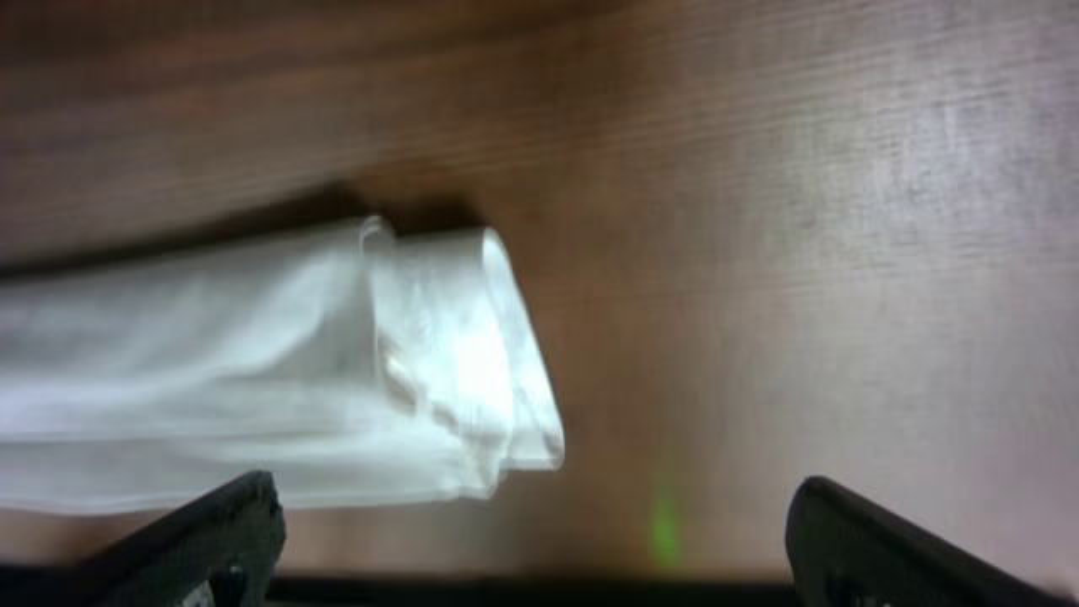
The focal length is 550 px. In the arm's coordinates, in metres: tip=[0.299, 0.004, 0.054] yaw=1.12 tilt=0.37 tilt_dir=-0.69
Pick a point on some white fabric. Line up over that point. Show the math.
White fabric: pixel (316, 356)
Going straight down, the gripper lands at: (559, 255)
Offset right in the picture ≈ -0.062 m
Offset up in the picture ≈ -0.021 m
Picture right, in the arm's axes = (cos(yaw), sin(yaw)) = (cos(1.12), sin(1.12)) = (0.436, 0.900)
Picture up, in the arm's axes = (-sin(yaw), cos(yaw)) = (-0.900, 0.436)
Move = offset right * picture right + offset up * picture up = -0.062 * (0.436, 0.900) + (-0.021) * (-0.900, 0.436) = (-0.008, -0.065) m
Target = tip + move = (0.299, 0.004) + (-0.008, -0.065) = (0.291, -0.061) m
Distance to move = sqrt((-0.008)^2 + (-0.065)^2) = 0.065 m
Lined up before the move (within 0.02 m)? 0.065 >= 0.02, so no
